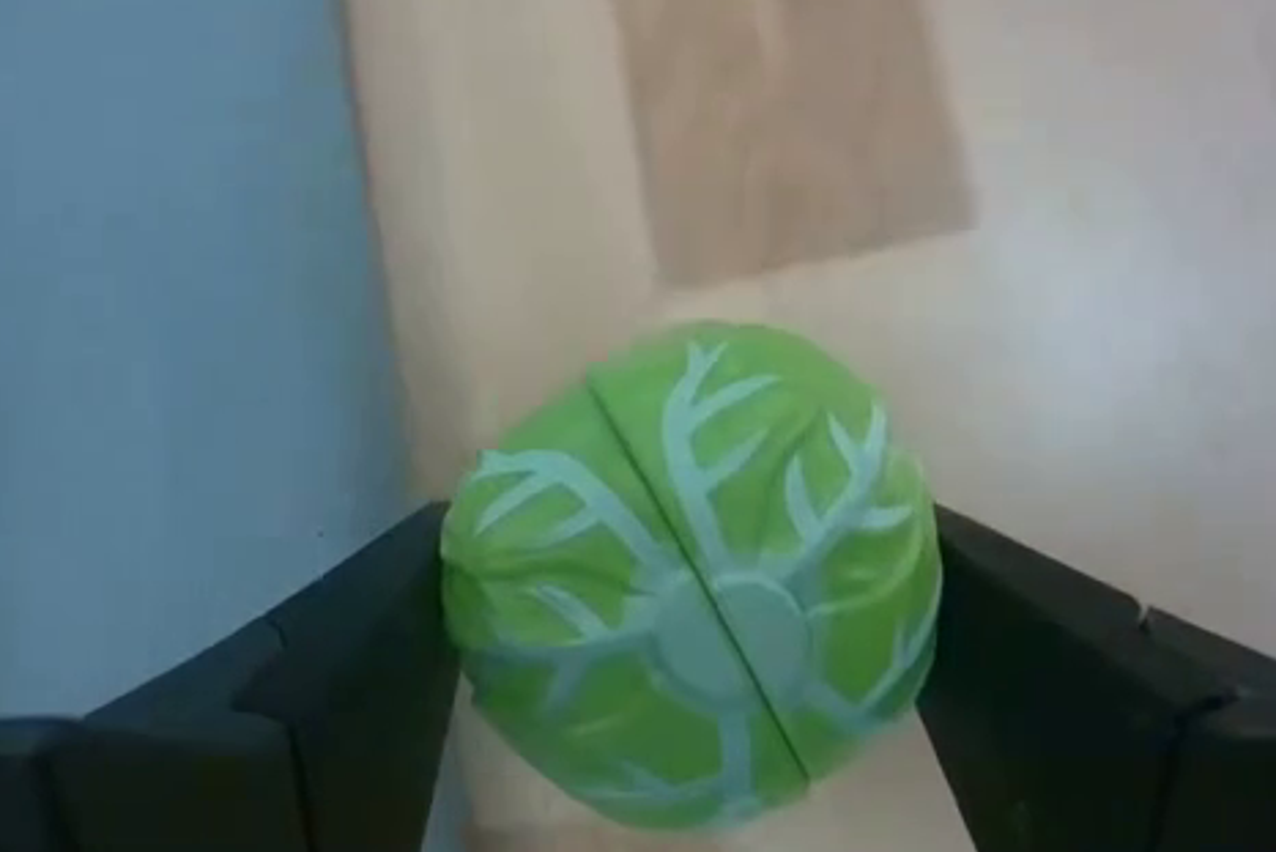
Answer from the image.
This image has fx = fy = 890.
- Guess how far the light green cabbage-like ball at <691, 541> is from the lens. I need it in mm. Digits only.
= 78
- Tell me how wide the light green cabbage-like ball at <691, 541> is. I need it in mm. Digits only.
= 47
